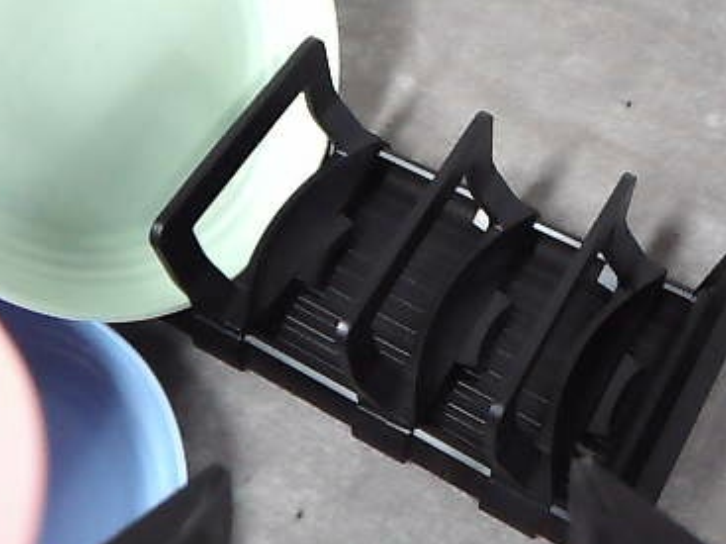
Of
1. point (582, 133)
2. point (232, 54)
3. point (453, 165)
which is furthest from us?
point (582, 133)

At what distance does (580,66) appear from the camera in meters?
0.43

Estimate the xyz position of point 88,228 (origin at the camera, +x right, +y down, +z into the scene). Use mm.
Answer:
(-102, -16, 336)

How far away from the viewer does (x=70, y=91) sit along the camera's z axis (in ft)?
1.08

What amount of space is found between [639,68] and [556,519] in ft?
0.76

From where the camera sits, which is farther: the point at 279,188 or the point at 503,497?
the point at 279,188

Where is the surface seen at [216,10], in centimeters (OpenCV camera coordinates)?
(-6.0, -10.7, 37.0)

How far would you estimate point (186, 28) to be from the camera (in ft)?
1.19

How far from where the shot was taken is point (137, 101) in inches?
13.76

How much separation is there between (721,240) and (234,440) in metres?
0.22

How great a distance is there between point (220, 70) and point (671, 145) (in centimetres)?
20.5

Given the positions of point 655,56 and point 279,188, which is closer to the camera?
point 279,188

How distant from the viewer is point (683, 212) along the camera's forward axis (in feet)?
1.27

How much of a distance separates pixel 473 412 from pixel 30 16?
213 millimetres

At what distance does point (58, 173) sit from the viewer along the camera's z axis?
32.8cm

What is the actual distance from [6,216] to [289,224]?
10.7cm

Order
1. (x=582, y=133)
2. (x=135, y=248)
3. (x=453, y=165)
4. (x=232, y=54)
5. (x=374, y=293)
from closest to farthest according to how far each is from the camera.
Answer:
(x=374, y=293) < (x=453, y=165) < (x=135, y=248) < (x=232, y=54) < (x=582, y=133)

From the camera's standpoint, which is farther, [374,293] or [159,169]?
[159,169]

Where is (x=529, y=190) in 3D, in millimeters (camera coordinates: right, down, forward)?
(75, -37, 399)

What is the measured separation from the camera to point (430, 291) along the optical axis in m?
0.37

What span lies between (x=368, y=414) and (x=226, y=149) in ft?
0.36

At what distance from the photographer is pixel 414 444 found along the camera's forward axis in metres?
0.33

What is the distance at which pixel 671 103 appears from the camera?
417 mm
